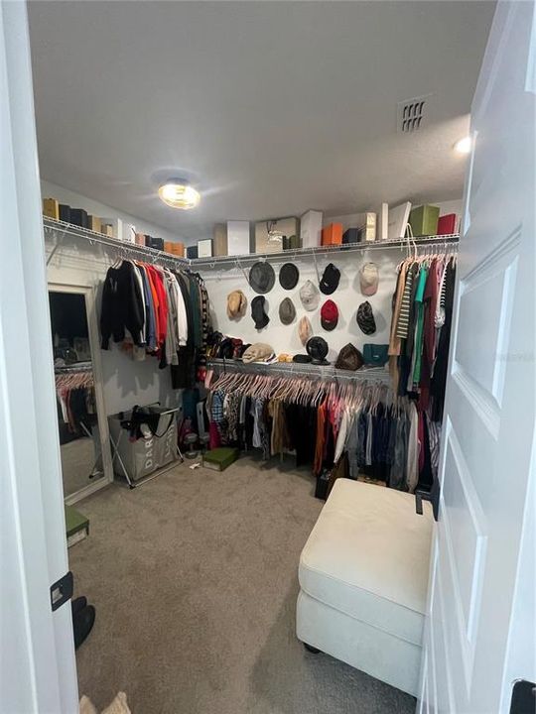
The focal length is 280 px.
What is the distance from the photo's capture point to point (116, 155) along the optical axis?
1.81 metres

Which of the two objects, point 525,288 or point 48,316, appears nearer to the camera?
point 525,288

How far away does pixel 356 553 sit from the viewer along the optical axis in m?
1.14

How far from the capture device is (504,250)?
1.40 ft

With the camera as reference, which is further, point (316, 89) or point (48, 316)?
point (316, 89)

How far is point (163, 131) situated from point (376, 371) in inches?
90.6

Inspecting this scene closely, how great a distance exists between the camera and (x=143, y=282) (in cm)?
246

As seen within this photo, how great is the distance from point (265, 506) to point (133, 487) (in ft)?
4.00

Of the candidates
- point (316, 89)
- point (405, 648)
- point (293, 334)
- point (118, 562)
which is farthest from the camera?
point (293, 334)

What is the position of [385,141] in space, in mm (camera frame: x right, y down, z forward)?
(693, -1272, 1649)

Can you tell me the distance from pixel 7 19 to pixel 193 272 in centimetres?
302

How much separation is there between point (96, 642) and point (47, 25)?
259 centimetres

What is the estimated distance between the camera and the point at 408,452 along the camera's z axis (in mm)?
2178

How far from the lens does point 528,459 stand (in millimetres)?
279

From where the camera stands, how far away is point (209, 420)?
3066 millimetres

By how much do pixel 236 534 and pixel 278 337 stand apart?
1.90 metres

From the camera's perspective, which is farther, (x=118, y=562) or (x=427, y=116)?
(x=118, y=562)

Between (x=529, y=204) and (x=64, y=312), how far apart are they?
112 inches

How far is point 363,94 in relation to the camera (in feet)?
4.39

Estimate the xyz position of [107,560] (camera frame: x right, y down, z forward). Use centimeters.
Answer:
(-101, 128, 176)

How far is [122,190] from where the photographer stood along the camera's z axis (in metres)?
2.28

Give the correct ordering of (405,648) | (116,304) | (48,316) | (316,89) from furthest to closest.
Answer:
(116,304), (316,89), (405,648), (48,316)

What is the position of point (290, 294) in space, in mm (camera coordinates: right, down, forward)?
(240, -676, 3004)
